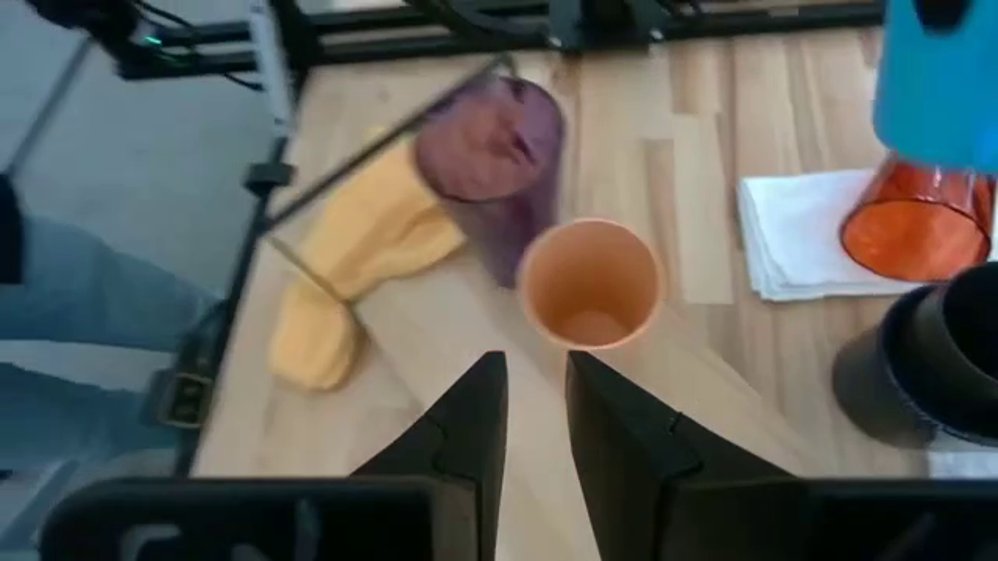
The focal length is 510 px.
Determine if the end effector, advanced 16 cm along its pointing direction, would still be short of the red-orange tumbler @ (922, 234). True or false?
True
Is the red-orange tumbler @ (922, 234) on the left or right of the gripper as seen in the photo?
right
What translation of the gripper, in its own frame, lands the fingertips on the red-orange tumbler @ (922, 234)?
Right 31.6 cm, then down 4.3 cm, then forward 27.6 cm
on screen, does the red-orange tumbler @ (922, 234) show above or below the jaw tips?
Above
